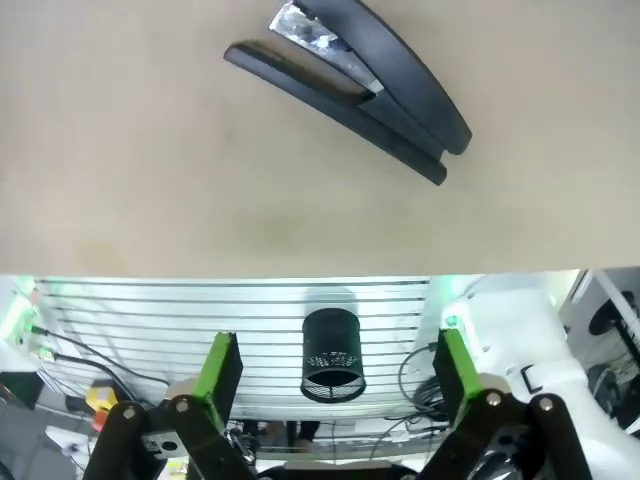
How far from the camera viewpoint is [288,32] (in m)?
0.139

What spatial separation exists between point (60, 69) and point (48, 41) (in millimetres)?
21

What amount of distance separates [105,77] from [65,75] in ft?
0.100

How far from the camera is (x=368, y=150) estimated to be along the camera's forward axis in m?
0.196

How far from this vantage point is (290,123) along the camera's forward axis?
0.609 ft

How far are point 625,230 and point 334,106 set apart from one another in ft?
0.871

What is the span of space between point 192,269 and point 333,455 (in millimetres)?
547

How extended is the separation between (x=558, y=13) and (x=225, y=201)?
230 mm

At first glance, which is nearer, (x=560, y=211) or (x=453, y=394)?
(x=453, y=394)

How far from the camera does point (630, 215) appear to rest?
0.716 feet

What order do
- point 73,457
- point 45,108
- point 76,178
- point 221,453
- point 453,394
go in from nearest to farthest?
point 221,453, point 453,394, point 45,108, point 76,178, point 73,457

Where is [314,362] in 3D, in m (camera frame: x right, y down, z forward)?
(-0.008, 0.145, 0.431)

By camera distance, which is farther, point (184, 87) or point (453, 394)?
point (184, 87)

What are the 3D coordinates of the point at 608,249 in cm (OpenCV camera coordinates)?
(24.5, 0.3, 23.8)

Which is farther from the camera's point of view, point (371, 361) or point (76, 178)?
point (371, 361)

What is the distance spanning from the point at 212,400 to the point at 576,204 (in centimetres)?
25.8

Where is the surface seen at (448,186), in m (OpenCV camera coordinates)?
(0.078, -0.036, 0.208)

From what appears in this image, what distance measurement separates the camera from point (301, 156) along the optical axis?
0.197 metres

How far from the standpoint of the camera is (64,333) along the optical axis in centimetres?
50.7

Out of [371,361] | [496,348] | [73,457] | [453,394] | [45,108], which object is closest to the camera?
[453,394]

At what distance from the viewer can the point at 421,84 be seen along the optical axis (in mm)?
149

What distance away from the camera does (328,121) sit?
185mm

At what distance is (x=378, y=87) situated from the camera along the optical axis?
5.98 inches
